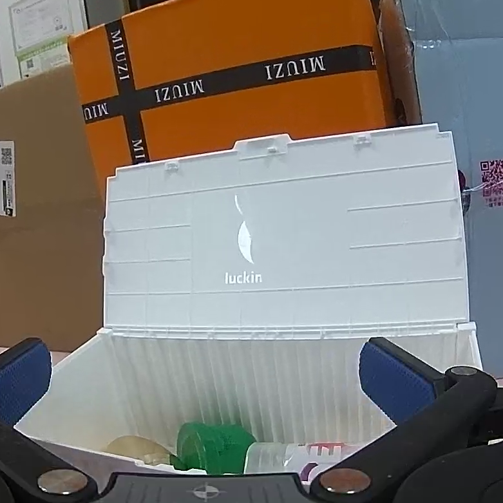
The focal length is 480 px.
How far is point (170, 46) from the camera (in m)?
0.292
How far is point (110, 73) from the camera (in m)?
0.319
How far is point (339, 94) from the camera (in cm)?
25.4
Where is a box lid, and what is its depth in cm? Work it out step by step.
Location: (272, 236)
Edge pixels: (274, 136), (288, 336)
Size in pixels = √((288 − 274)² + (336 − 136)²) = 200 px
Real size ≈ 10.7 cm
Depth = focal length × real size / size in pixels = 480 × 10.7 / 200 = 25.7 cm
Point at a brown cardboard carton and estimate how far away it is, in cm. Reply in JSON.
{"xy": [22, 274], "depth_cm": 47.6}
